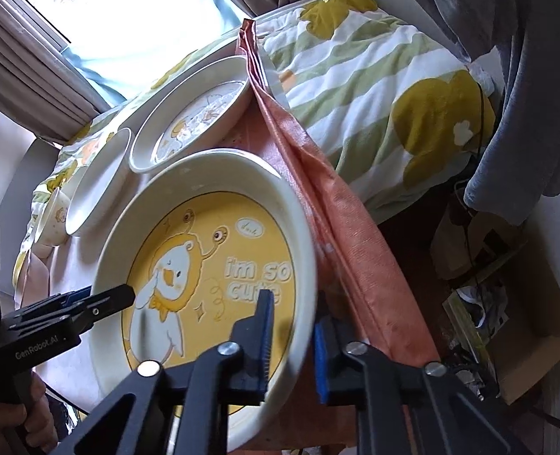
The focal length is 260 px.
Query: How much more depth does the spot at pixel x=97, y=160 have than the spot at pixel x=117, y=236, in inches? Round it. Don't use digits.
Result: Seven inches.
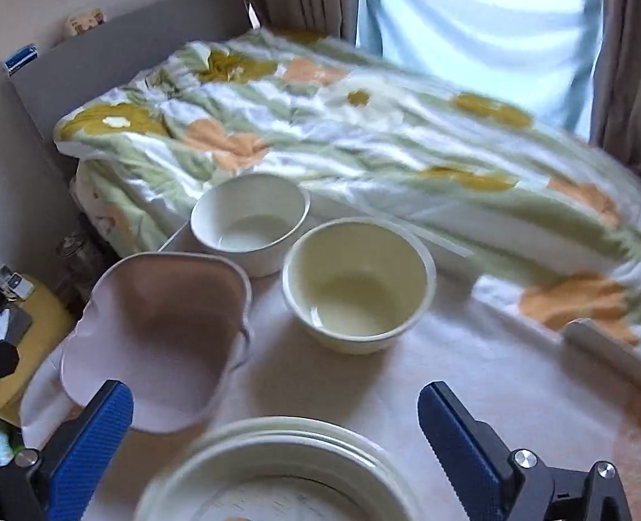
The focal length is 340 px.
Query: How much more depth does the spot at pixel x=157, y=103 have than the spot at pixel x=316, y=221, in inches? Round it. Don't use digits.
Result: Twenty-one inches.
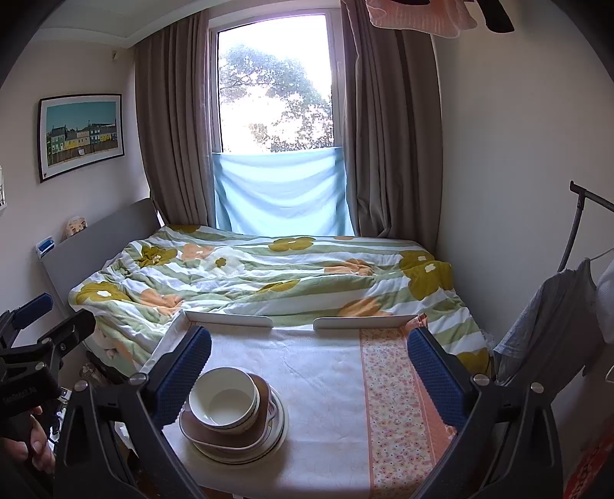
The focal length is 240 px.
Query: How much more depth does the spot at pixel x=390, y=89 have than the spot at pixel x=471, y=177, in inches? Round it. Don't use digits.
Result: Six inches.
